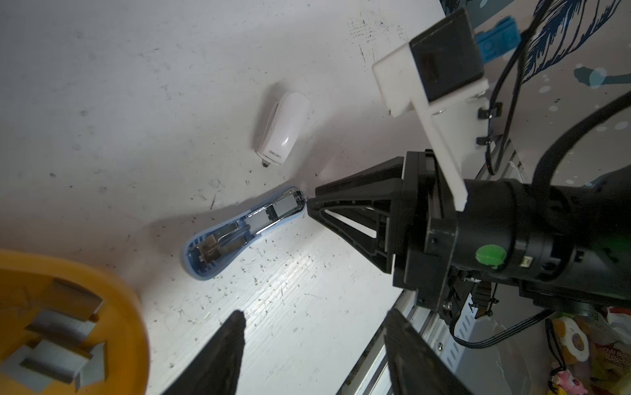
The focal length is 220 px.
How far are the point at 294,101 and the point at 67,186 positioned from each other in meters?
0.157

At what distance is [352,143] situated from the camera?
0.848ft

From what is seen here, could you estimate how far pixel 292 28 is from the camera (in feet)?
0.770

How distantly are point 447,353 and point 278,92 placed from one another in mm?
371

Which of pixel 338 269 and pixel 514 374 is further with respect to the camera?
pixel 514 374

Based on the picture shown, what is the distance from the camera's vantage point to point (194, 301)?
6.46 inches

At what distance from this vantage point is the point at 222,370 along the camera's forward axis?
0.072m

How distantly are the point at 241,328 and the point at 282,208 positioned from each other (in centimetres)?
11.1

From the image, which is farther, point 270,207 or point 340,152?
point 340,152

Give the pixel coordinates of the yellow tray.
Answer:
(136,308)

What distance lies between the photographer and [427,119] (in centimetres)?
11.6

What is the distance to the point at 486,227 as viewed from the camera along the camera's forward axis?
0.127m

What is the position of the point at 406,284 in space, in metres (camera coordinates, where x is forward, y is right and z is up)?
(0.135, 0.056, -0.052)

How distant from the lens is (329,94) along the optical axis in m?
0.249

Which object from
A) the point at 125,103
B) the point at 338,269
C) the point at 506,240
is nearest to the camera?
the point at 506,240

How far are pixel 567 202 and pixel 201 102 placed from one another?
25.0 centimetres

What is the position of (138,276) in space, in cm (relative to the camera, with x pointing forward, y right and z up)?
(14.9, -11.8, -5.3)

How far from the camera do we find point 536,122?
442 mm
